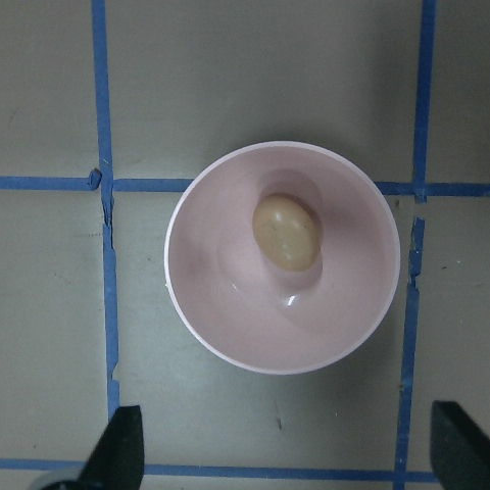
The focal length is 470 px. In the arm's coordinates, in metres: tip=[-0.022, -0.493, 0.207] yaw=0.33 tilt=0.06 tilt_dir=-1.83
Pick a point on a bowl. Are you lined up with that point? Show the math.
Bowl: at (270, 319)
Where the gripper would land: (271, 281)
Offset right in the picture ≈ -0.002 m
Offset up in the picture ≈ -0.027 m
Picture right, in the arm's axes = (cos(yaw), sin(yaw)) = (cos(0.33), sin(0.33)) = (0.946, 0.324)
Picture up, in the arm's axes = (-sin(yaw), cos(yaw)) = (-0.324, 0.946)
Move = offset right × picture right + offset up × picture up = -0.002 × (0.946, 0.324) + (-0.027) × (-0.324, 0.946) = (0.007, -0.026) m
Goal = tip + move = (-0.022, -0.493) + (0.007, -0.026) = (-0.015, -0.519) m
Length of the move = √(0.007² + (-0.026)²) = 0.027 m
Lined up (within 0.02 m)? 0.027 ≥ 0.02, so no
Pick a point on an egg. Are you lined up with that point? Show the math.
Egg: at (286, 230)
Where the gripper would land: (271, 281)
Offset right in the picture ≈ 0.010 m
Offset up in the picture ≈ 0.043 m
Picture right, in the arm's axes = (cos(yaw), sin(yaw)) = (cos(0.33), sin(0.33)) = (0.946, 0.324)
Picture up, in the arm's axes = (-sin(yaw), cos(yaw)) = (-0.324, 0.946)
Move = offset right × picture right + offset up × picture up = 0.010 × (0.946, 0.324) + 0.043 × (-0.324, 0.946) = (-0.004, 0.044) m
Goal = tip + move = (-0.022, -0.493) + (-0.004, 0.044) = (-0.026, -0.449) m
Length of the move = √((-0.004)² + 0.044²) = 0.044 m
Lined up (within 0.02 m)? 0.044 ≥ 0.02, so no
